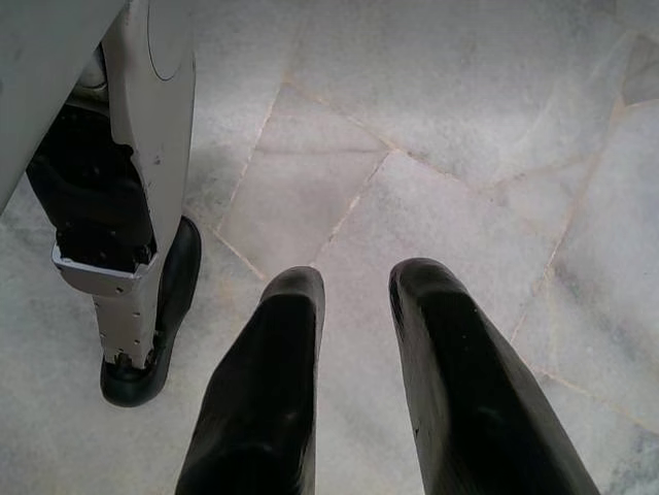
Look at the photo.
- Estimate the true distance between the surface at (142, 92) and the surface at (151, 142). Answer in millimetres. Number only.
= 32
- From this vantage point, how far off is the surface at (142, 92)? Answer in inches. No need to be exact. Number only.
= 7
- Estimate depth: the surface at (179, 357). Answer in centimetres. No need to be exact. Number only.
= 52
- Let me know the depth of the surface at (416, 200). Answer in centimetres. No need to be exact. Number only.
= 55
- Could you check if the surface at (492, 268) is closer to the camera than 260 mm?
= no
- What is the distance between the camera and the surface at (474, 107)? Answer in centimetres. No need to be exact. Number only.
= 55
